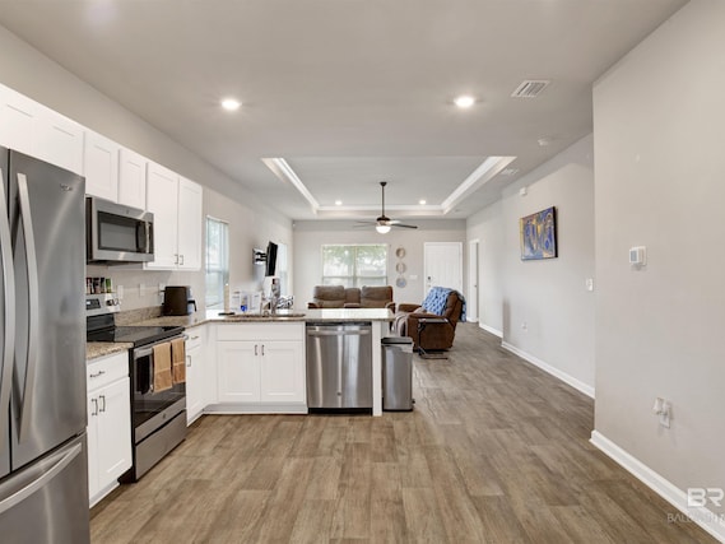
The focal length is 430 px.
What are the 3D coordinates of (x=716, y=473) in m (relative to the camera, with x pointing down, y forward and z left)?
(0.96, 2.04, -1.69)

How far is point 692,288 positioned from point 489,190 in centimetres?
526

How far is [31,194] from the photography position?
62.2 inches

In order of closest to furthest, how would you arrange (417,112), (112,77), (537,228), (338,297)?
(112,77), (417,112), (537,228), (338,297)

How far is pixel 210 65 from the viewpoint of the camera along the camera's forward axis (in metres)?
2.85

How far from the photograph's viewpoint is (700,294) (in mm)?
2146

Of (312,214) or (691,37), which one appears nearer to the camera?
(691,37)

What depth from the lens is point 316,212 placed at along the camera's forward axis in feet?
34.1

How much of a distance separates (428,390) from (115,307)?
10.1 feet

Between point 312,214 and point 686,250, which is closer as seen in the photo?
point 686,250

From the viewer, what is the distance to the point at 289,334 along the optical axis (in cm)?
385

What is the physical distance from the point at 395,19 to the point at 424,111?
134 cm

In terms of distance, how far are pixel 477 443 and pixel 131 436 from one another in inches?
91.6

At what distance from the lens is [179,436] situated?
3.17 meters

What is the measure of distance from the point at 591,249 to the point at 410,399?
236 cm

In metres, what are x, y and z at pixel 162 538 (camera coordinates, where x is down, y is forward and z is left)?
(1.29, 2.09, 0.97)

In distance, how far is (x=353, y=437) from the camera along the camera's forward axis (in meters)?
3.35

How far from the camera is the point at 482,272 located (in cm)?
969

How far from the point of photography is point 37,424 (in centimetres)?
161

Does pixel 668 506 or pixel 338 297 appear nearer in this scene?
pixel 668 506

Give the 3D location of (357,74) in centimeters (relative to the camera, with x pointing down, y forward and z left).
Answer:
(-137, 297, 3)

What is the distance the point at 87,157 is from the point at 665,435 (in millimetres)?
3723

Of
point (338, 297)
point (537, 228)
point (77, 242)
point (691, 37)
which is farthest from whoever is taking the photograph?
point (338, 297)
